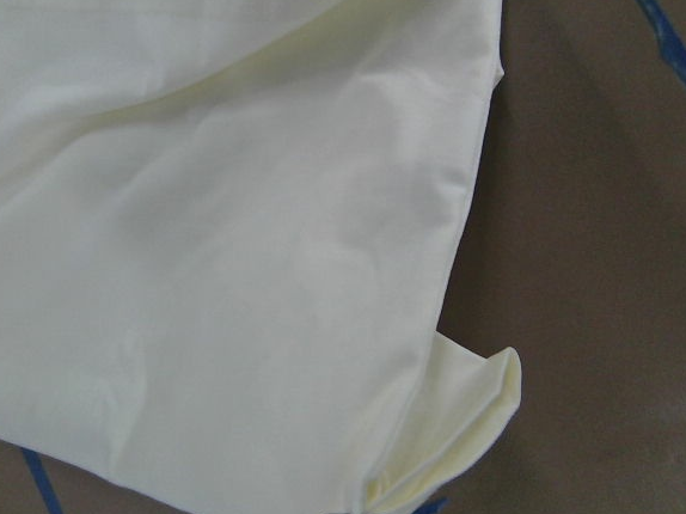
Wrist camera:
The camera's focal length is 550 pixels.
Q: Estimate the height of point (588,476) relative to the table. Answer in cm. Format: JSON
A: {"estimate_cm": 0.0}
